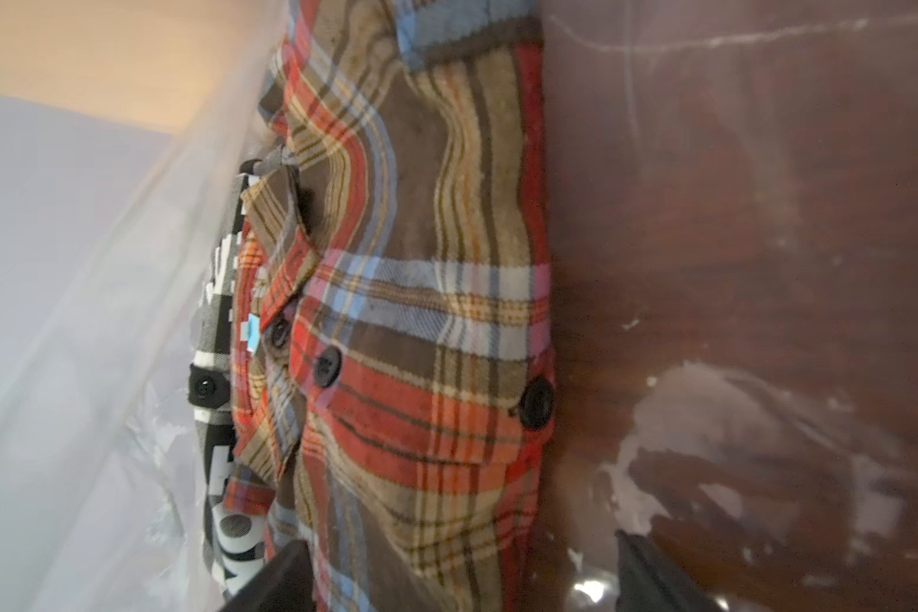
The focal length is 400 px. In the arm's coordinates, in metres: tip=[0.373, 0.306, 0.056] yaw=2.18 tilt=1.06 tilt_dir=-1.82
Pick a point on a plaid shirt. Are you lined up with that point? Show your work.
Plaid shirt: pixel (420, 347)
Where the gripper would land, going straight down: (454, 564)
Error right in the picture ≈ 0.006 m (measured parallel to the ground, though from here the point appears left of the landing spot)
Error up in the picture ≈ 0.046 m
Picture right, in the arm's axes = (cos(yaw), sin(yaw)) = (cos(2.18), sin(2.18)) = (-0.572, 0.820)
Picture up, in the arm's axes = (-sin(yaw), cos(yaw)) = (-0.820, -0.572)
Move = error right * picture right + error up * picture up = 0.006 * (-0.572, 0.820) + 0.046 * (-0.820, -0.572) = (-0.041, -0.021) m
Goal = tip + move = (0.373, 0.306) + (-0.041, -0.021) = (0.332, 0.285) m
Length of the move = sqrt((-0.041)^2 + (-0.021)^2) = 0.046 m
Lined up (within 0.02 m)? 0.046 >= 0.02, so no
